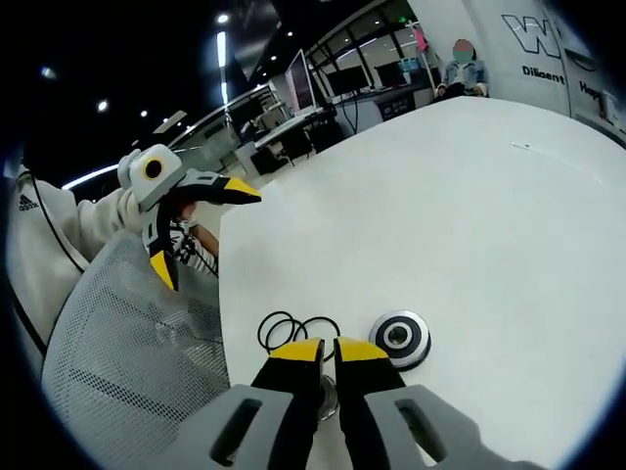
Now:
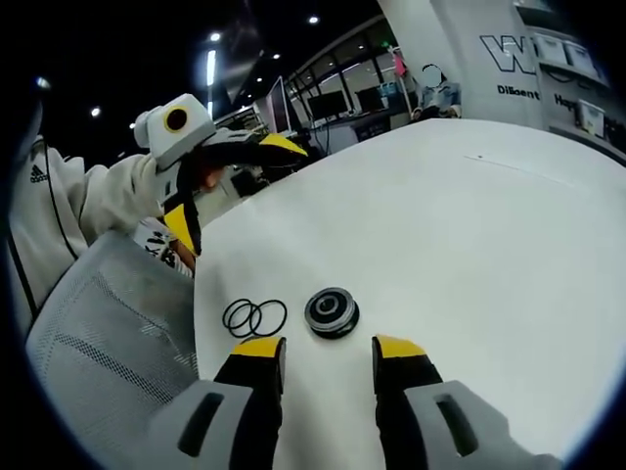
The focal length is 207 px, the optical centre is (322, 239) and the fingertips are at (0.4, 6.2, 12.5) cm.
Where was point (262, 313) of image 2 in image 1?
[308, 333]
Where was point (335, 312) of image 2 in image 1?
[409, 346]
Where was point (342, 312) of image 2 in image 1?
[417, 346]
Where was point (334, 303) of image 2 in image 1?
[406, 334]
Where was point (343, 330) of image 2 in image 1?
[416, 365]
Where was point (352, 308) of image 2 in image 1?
[426, 339]
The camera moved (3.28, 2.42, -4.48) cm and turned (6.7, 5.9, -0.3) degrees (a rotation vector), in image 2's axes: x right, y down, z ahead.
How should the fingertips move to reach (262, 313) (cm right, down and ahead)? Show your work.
Same point in image 1: (308, 333)
Lens distortion: small
Without the rotation = (308, 333) rotated by (-6.7, -5.9, 0.3) degrees = (284, 365)
Disparity in y = 365 − 313 = 52 px
Pixels from centre = 365 − 239 = 126 px
Depth = (focal length × move down − pixels from centre × move ahead) ÷ disparity = (207 × 2.42 − 126 × (-4.48)) ÷ 52 = (500.94 − (-564.48)) ÷ 52 = 1065.42 ÷ 52 = 20.5 cm
Right of the camera ≈ -6.4 cm
Down from the camera ≈ 7.9 cm
Offset = (right, down, depth) − fingertips = (-6.4, 7.9, 20.5) − (0.4, 6.2, 12.5) = (-6.8, 1.7, 8.0) cm
Between the fingers? no
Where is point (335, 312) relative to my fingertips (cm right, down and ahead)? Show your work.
Same point in image 1: (409, 346)
Lens distortion: too large to triangulate
Depth ≈ 15.2 cm
Right of the camera ≈ 1.0 cm
Down from the camera ≈ 5.6 cm
Offset = (right, down, depth) − fingertips = (1.0, 5.6, 15.2) − (0.4, 6.2, 12.5) = (0.6, -0.6, 2.7) cm
Between the fingers? no
